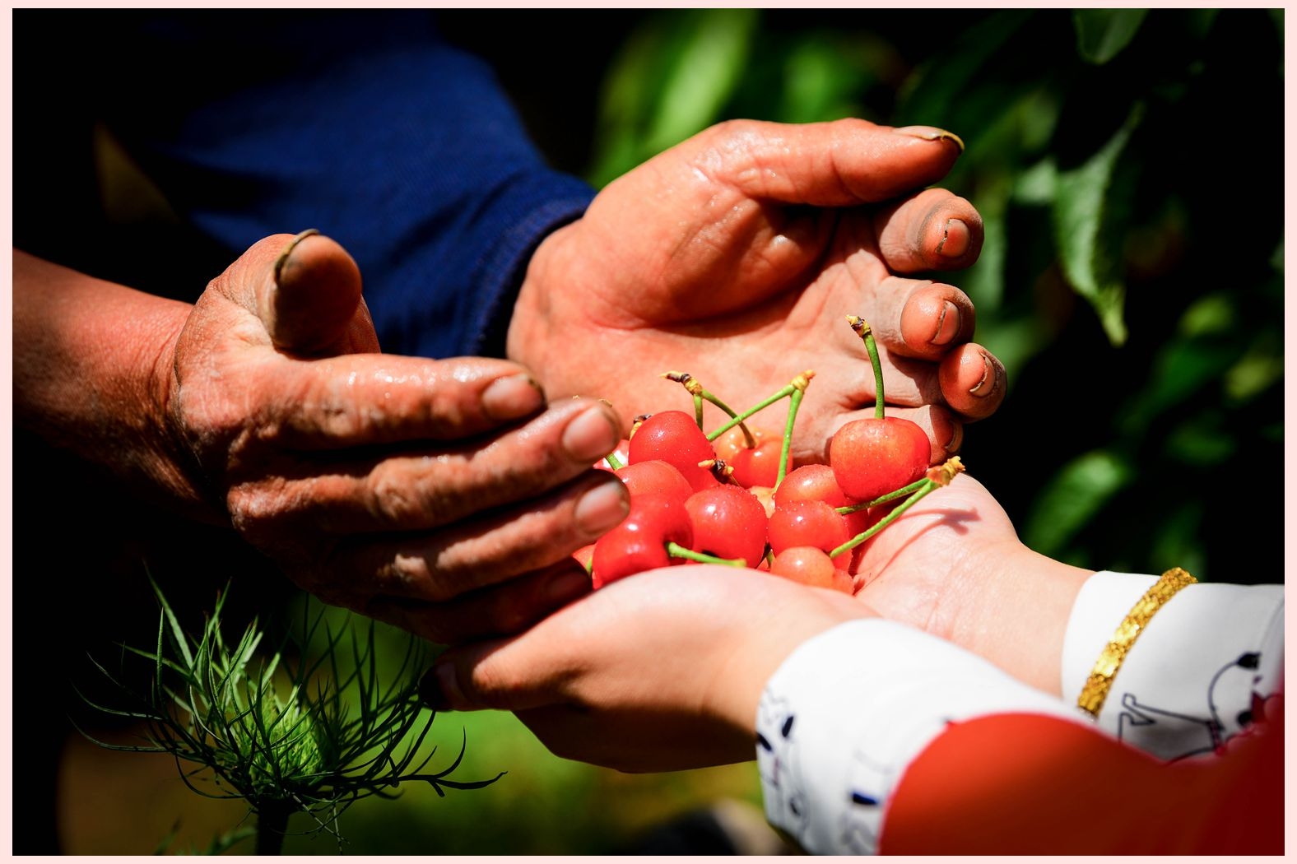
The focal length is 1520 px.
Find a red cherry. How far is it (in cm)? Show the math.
Position in the image: (878, 456)
Endpoints: (833, 467), (929, 443)
Size in pixels = √((929 - 833)² + (467 - 443)²) = 99 px
Real size ≈ 2.5 cm
Distance from the camera = focal length × real size / size in pixels = 1520 × 2.5 / 99 = 38.4 cm
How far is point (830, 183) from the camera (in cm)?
42.3
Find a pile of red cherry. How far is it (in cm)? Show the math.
Position in the image: (760, 490)
Endpoints: (576, 553), (960, 465)
Size in pixels = √((960 - 576)² + (553 - 465)²) = 394 px
Real size ≈ 10.1 cm
Distance from the camera = focal length × real size / size in pixels = 1520 × 10.1 / 394 = 39.0 cm
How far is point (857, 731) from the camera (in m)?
0.30
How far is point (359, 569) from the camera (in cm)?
36.8
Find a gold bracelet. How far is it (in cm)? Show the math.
Position in the image: (1127, 638)
Endpoints: (1080, 708), (1178, 567)
Size in pixels = √((1178 - 1080)² + (708 - 567)²) = 172 px
Real size ≈ 3.8 cm
Distance from the camera = focal length × real size / size in pixels = 1520 × 3.8 / 172 = 33.6 cm
